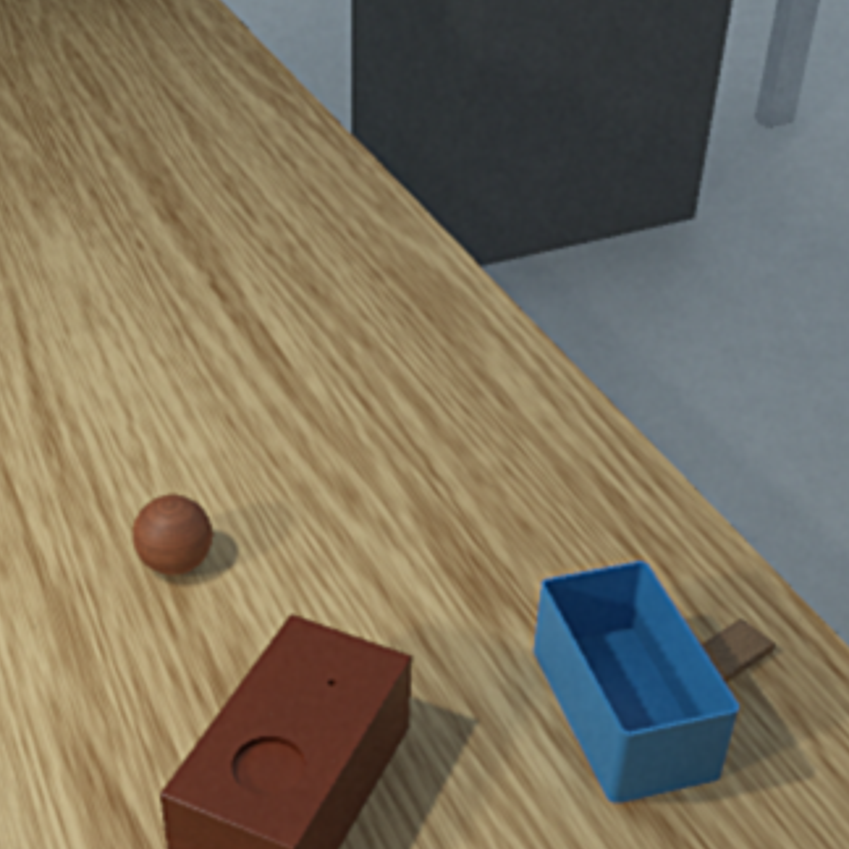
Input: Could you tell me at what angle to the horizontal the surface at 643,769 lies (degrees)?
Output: 90 deg.
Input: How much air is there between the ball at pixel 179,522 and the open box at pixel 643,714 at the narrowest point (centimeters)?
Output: 23 cm.
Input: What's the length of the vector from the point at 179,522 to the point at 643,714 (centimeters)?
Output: 33 cm.
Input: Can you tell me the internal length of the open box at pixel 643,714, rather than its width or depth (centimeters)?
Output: 13 cm.
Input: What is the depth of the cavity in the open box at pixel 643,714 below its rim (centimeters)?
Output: 6 cm.
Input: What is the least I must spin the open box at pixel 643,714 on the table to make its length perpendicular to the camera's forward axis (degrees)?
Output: 73 deg.
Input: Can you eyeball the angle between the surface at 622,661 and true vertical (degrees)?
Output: 90 deg.
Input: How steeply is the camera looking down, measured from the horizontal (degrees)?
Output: 37 deg.
